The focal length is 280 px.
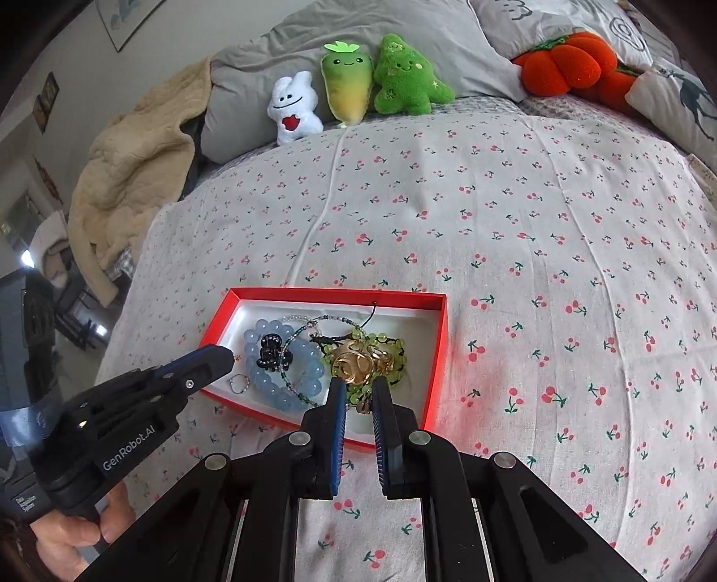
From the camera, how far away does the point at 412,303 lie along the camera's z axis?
167mm

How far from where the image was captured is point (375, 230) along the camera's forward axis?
26.5 cm

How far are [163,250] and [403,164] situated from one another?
553 mm

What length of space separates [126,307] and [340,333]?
0.634 m

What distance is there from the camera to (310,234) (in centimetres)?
30.4

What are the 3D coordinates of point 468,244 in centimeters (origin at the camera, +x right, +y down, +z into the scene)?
(9.5, -6.1, 22.3)

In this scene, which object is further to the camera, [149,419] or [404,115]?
[404,115]

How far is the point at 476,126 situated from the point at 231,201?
410 mm

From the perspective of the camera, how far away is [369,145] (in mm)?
343

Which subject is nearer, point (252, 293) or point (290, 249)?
point (252, 293)

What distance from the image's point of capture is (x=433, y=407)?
135 millimetres

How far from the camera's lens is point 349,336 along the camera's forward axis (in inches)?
6.94

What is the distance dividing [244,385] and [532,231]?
0.285 metres

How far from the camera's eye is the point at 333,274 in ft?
0.862

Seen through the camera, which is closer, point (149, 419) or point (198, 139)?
point (149, 419)

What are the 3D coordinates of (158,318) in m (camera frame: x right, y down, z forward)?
(-0.306, 0.006, 0.339)

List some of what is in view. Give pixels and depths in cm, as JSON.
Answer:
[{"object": "cherry-print bedsheet", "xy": [538, 251], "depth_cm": 20.0}]

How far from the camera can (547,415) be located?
13.7 cm
